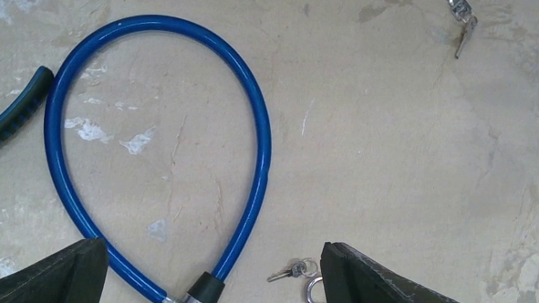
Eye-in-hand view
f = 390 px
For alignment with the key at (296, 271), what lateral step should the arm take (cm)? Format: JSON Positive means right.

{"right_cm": 6.1}

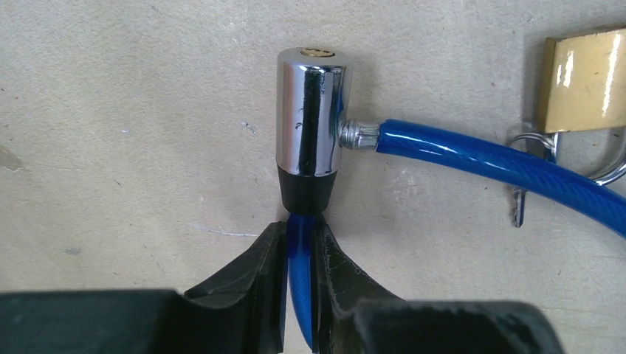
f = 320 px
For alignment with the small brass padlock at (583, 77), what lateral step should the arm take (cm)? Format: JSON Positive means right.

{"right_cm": 9.3}

